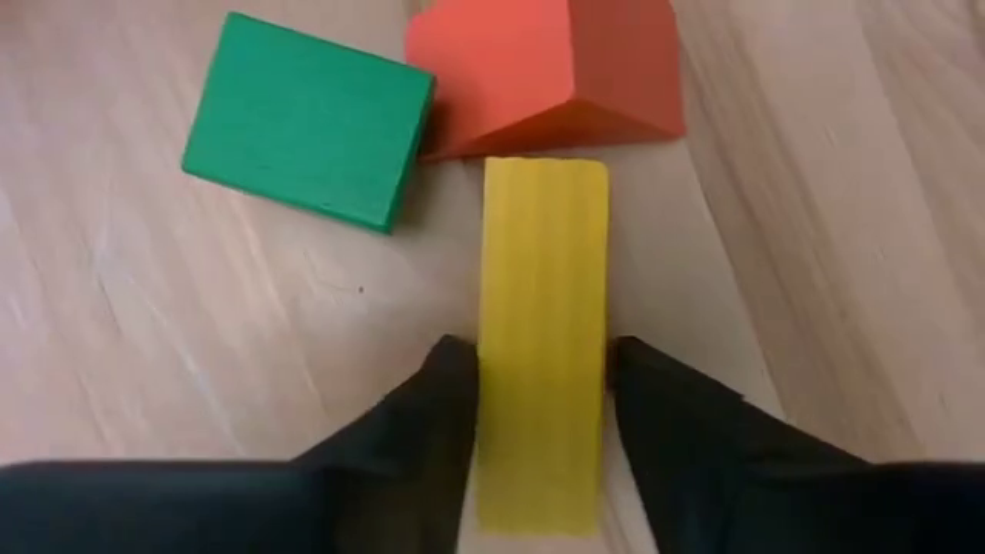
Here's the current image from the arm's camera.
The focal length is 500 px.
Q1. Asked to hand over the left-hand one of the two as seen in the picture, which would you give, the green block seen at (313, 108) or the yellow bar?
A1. the green block

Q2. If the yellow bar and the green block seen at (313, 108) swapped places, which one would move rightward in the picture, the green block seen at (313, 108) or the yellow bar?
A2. the green block

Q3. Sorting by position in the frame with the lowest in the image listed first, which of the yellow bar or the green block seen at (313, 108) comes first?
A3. the yellow bar

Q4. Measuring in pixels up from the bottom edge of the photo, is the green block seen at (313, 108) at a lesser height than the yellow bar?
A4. no

